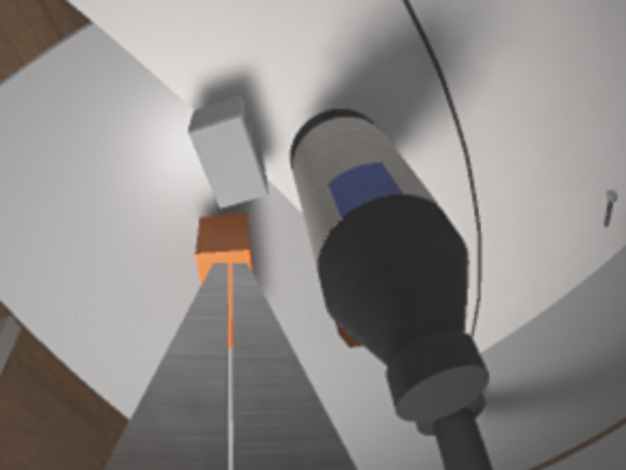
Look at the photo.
Q: What is the depth value of point (287, 67)?
A: approximately 20.1 centimeters
Q: What is the depth value of the bottle at pixel (387, 263)?
A: approximately 12.6 centimeters
Q: What is the depth value of the block at pixel (229, 152)?
A: approximately 18.9 centimeters
Q: What is the depth value of point (409, 52)?
A: approximately 20.6 centimeters
Q: What is the depth value of point (300, 71)?
A: approximately 20.3 centimeters
